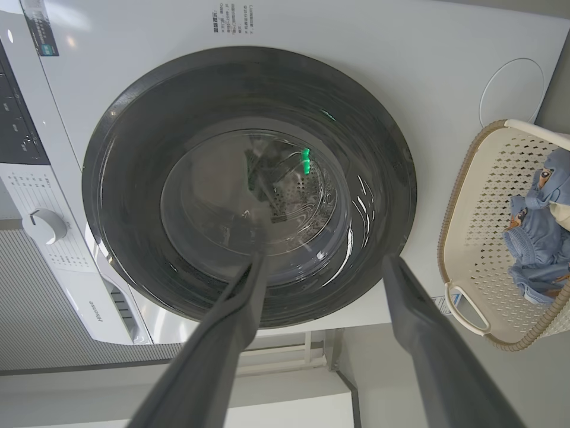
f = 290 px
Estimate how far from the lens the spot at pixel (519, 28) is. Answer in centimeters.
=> roughly 34.1 centimeters
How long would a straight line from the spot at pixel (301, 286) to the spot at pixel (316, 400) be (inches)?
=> roughly 52.4 inches
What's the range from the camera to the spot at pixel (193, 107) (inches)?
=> roughly 13.8 inches
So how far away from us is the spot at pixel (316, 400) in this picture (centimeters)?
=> roughly 153.9 centimeters
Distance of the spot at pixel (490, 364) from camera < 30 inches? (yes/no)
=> yes
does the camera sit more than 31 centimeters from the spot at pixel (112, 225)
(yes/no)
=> yes
